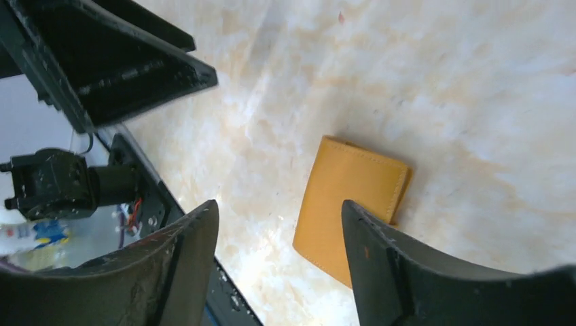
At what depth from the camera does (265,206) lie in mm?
303

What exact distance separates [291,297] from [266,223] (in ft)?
0.251

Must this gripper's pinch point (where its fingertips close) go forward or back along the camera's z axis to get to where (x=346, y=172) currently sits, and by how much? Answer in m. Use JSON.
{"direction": "forward", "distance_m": 0.071}

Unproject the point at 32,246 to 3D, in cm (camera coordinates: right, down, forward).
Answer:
(-57.3, 18.4, 65.1)

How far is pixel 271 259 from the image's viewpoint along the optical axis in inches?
11.95

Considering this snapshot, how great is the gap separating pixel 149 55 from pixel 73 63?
38 mm

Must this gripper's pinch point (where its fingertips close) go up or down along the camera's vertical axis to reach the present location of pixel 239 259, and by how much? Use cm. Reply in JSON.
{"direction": "down", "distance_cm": 8.8}

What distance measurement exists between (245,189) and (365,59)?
7.02 inches

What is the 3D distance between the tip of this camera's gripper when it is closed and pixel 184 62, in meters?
0.107

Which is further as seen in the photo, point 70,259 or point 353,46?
point 70,259

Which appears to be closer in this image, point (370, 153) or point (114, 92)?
point (114, 92)

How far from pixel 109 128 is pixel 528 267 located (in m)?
0.610

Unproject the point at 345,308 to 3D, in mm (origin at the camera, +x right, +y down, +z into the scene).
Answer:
(49, 123, 251)

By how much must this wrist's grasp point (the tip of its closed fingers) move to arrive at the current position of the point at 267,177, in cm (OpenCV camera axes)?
(-1.7, -0.8, 15.0)

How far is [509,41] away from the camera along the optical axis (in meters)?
0.171

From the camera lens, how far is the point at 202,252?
0.377ft

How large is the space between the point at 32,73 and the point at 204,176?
219 mm

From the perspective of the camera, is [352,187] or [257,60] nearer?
[352,187]

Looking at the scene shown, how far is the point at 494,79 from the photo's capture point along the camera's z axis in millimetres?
177

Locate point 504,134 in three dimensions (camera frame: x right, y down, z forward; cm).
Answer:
(13.0, -1.8, 17.5)

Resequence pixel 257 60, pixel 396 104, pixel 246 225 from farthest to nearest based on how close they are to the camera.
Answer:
1. pixel 246 225
2. pixel 257 60
3. pixel 396 104

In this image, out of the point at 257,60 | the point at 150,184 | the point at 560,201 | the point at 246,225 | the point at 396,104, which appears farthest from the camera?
the point at 150,184

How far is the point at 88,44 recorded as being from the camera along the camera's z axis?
153 mm

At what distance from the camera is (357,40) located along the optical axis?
0.230 m

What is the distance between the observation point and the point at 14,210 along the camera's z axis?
1.091 ft

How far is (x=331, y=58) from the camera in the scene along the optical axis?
246 millimetres

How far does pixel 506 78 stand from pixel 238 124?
237mm
